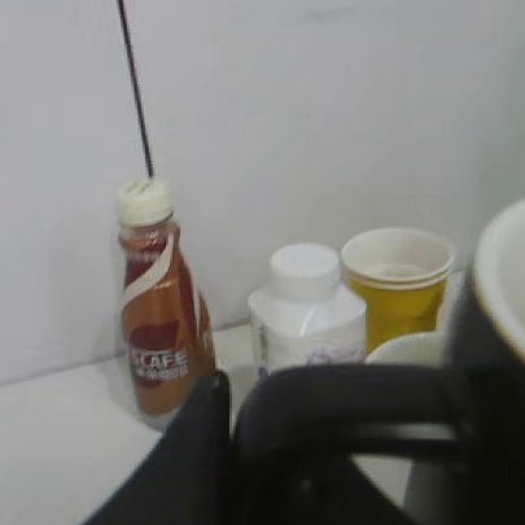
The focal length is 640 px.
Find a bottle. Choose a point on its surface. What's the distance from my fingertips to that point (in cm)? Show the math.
Where the fingertips would meet: at (242, 418), depth ~ 12.0 cm
Bottle: at (167, 329), depth ~ 38.2 cm
Ahead = object depth - fingertip depth = 38.2 - 12.0 = 26.2 cm
Right of the fingertips ~ -4.0 cm
Down from the fingertips ~ 1.6 cm
Straight-line distance = sqrt(ahead**2 + right**2 + down**2) = sqrt(26.2**2 + (-4.0)**2 + 1.6**2) = 26.6 cm
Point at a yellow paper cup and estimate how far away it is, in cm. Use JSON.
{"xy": [398, 266], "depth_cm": 44.9}
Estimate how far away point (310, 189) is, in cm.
49.6
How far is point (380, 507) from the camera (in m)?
0.076
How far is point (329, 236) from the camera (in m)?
0.519
